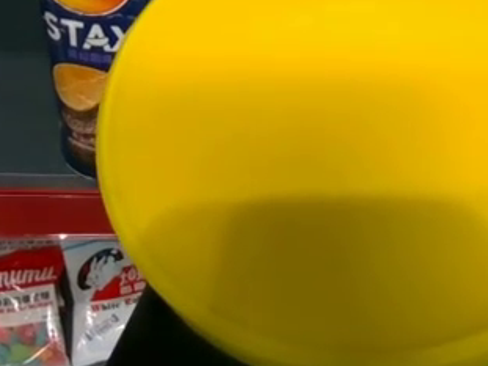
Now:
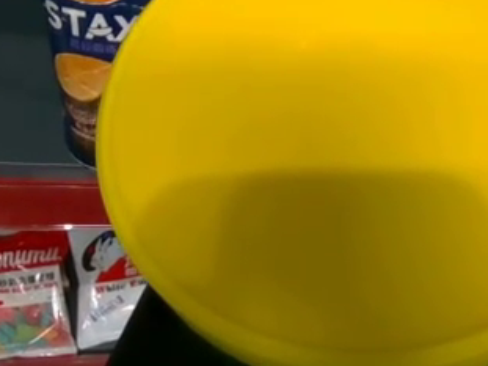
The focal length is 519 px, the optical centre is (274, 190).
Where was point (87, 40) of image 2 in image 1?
[84, 50]
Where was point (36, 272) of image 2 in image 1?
[31, 292]
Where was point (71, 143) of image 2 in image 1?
[68, 154]
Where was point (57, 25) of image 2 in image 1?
[55, 36]
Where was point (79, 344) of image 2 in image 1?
[73, 364]
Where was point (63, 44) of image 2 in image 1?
[61, 55]
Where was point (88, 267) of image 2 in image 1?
[83, 286]
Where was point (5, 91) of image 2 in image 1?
[3, 106]
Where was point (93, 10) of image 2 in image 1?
[90, 21]
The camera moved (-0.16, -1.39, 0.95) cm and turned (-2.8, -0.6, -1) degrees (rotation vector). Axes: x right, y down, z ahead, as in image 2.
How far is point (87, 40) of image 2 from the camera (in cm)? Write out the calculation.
Same point in image 1: (84, 50)
Lens distortion: small
Corrected for the turn = (84, 50) rotated by (2.8, 0.6, 1) degrees = (90, 20)
Shift in y = 20 − 40 = -20 px
Pixels from centre = 20 − 190 = -170 px
Depth = (focal length × move down − pixels from centre × move ahead) / shift = (519 × (-1.39) − (-170) × 0.95) / (-20) = (-721.41 − (-161.5)) / (-20) = -559.91 / (-20) = 28.0 cm
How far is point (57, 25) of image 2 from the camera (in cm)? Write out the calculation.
Same point in image 1: (55, 36)
Lens distortion: small
Corrected for the turn = (55, 36) rotated by (2.8, 0.6, 1) degrees = (61, 5)
Shift in y = 5 − 25 = -20 px
Pixels from centre = 5 − 190 = -185 px
Depth = (focal length × move down − pixels from centre × move ahead) / shift = (519 × (-1.39) − (-185) × 0.95) / (-20) = (-721.41 − (-175.75)) / (-20) = -545.66 / (-20) = 27.3 cm
